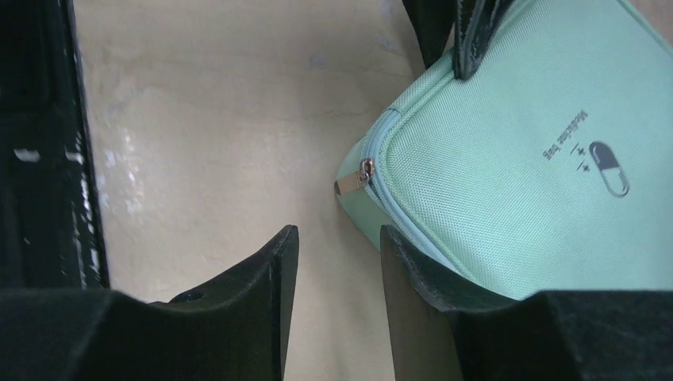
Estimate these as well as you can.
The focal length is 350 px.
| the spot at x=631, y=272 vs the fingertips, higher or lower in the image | lower |
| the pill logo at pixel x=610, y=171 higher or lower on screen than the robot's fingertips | higher |
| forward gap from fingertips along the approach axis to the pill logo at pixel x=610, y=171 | 7.3 centimeters |
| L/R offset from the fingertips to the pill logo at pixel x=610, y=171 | right: 18.0 centimeters |
